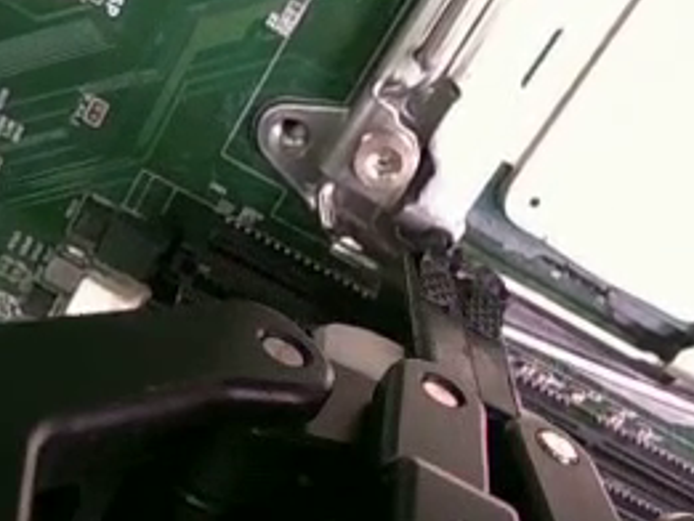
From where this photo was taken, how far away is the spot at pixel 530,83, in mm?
142 mm
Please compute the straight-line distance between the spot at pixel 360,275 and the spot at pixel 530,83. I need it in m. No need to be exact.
0.04 m
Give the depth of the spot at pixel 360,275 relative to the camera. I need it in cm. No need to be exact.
16 cm
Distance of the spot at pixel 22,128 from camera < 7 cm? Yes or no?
no
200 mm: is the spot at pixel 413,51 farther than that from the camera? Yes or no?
no
